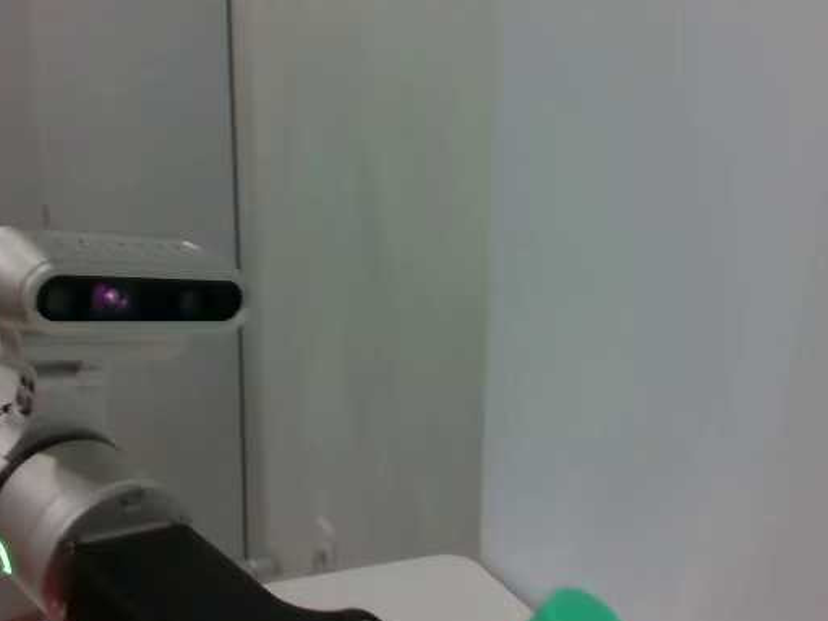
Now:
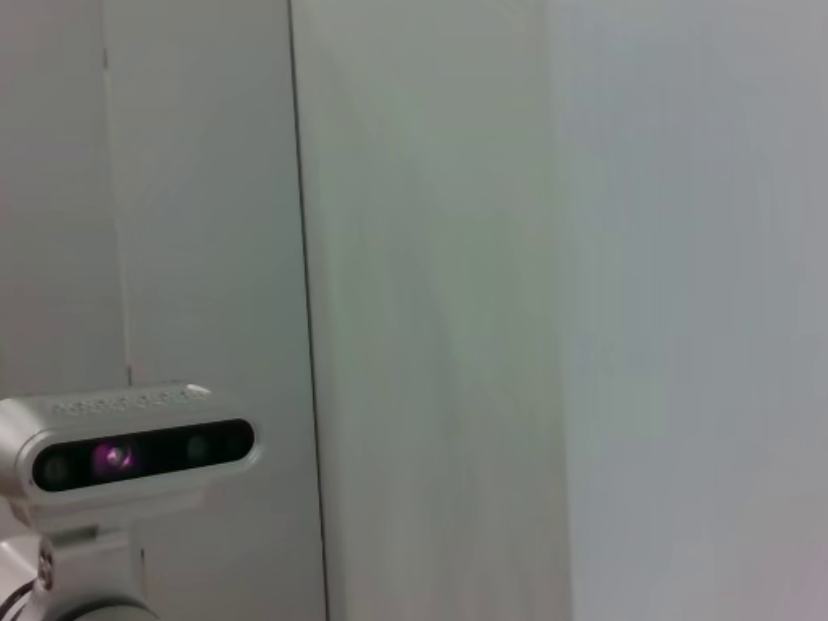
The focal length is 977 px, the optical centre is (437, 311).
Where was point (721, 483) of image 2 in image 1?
[634, 354]
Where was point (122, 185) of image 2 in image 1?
[42, 14]
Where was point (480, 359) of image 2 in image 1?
[409, 223]
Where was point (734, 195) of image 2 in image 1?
[675, 80]
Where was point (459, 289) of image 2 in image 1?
[392, 152]
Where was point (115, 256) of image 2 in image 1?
[34, 90]
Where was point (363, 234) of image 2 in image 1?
[296, 87]
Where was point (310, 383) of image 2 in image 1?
[234, 236]
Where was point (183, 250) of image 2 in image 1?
[106, 89]
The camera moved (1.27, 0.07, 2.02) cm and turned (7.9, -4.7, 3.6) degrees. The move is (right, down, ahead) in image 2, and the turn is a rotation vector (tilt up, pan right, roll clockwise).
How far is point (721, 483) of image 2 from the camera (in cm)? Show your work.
Same point in image 1: (634, 354)
Lens distortion: small
Corrected for the turn = (634, 354) rotated by (-7.9, 4.7, -3.6) degrees = (729, 477)
Shift in x = 729 - 721 = 8 px, too small to triangulate
Depth: about 61.2 cm
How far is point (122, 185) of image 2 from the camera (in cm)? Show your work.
Same point in image 1: (42, 14)
Lens distortion: small
Corrected for the turn = (42, 14) rotated by (-7.9, 4.7, -3.6) degrees = (130, 184)
Shift in x = 130 - 122 = 8 px, too small to triangulate
Depth: about 172.0 cm
